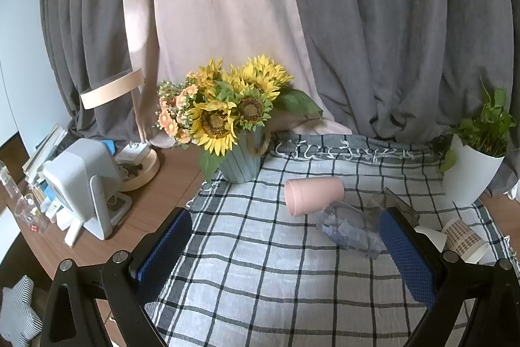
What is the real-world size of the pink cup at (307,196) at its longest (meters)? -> approx. 0.12 meters
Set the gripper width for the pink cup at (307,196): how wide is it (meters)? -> approx. 0.06 meters
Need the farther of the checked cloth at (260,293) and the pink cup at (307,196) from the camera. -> the pink cup
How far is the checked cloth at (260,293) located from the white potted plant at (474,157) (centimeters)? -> approx. 47 centimeters
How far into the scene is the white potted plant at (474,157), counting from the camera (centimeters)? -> approx. 34 centimeters
